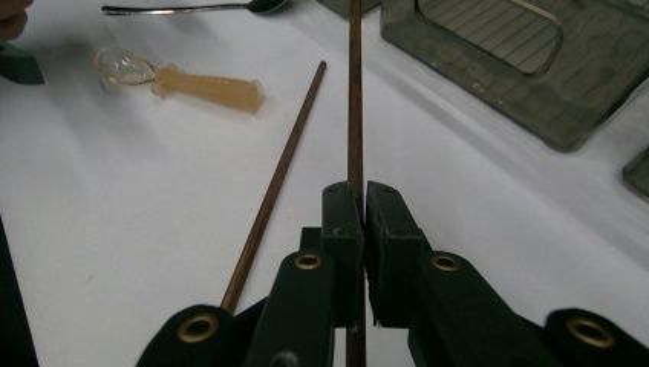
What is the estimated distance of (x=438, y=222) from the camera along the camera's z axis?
6.57 inches

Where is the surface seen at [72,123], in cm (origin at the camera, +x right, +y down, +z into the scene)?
(-17.7, -4.4, 23.3)

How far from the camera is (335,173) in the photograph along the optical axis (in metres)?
0.188

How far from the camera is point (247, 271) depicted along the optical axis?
0.541 ft

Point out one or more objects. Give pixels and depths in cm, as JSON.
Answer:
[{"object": "dark wooden chopstick", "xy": [355, 115], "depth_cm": 12.9}]

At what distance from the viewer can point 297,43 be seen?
250mm

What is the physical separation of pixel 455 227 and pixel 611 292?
6.8 cm

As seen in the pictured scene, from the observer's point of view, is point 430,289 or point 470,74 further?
point 470,74

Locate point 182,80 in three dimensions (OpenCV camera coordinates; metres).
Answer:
(-0.095, -0.071, 0.224)

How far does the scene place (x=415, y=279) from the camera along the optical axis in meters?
0.069

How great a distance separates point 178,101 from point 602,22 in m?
0.235

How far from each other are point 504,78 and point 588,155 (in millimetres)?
60

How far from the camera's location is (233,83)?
0.692ft

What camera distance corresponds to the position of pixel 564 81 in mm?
155

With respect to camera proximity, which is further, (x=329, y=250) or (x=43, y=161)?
(x=43, y=161)

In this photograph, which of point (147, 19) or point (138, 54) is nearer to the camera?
point (138, 54)

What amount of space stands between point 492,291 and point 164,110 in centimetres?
23.1

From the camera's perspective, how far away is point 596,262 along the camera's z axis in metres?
0.149
